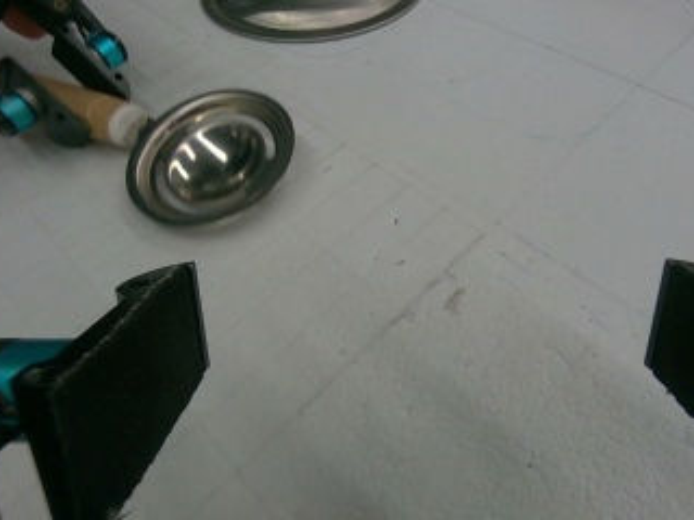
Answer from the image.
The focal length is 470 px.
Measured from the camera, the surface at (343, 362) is 14.9 centimeters away.
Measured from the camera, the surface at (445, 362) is 14.6 centimeters away.
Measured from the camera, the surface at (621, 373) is 13.9 centimeters away.
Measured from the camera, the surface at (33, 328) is 16.7 centimeters away.
